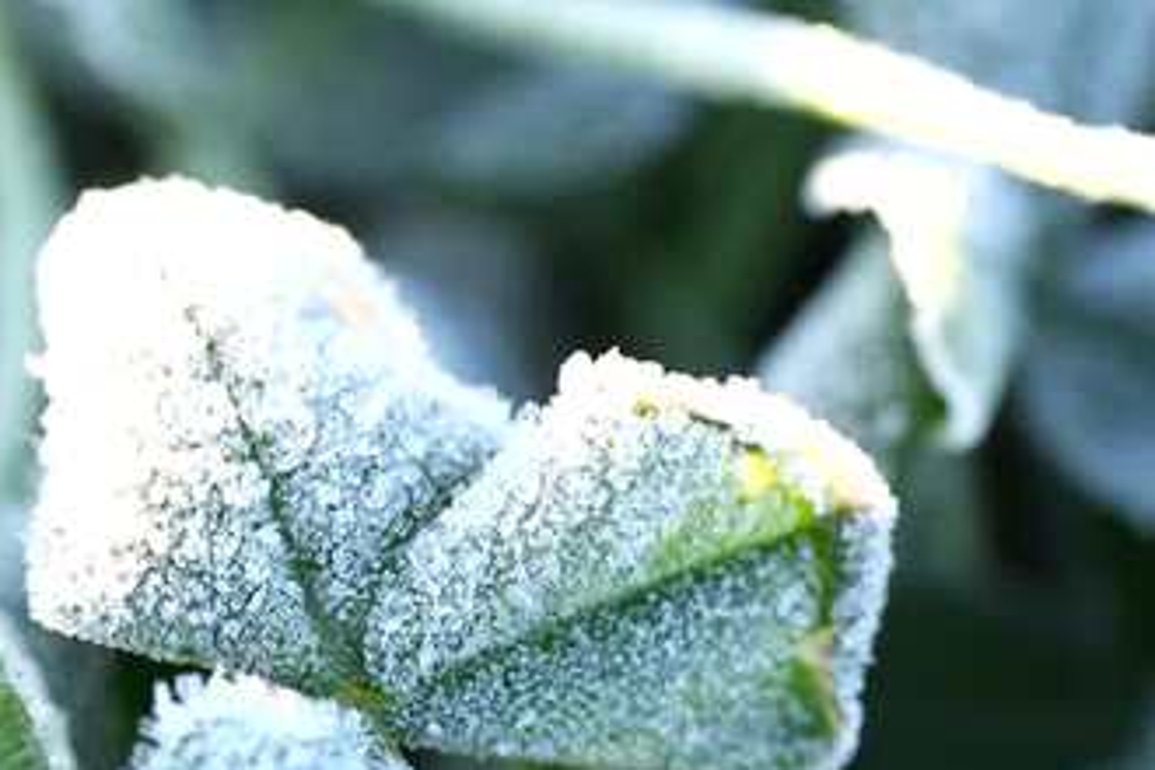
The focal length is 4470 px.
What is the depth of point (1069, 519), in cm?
21.1
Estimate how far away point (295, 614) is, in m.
0.156
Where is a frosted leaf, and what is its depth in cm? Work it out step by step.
Location: (649, 586)
Opposite edges: (369, 642), (887, 544)
Size in the image = sqrt((887 - 369)^2 + (642 - 544)^2) = 527 px
Physical size ≈ 1.8 cm
Depth = focal length * physical size / size in the image = 4470 * 1.8 / 527 = 15.3 cm
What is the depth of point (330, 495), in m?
0.155
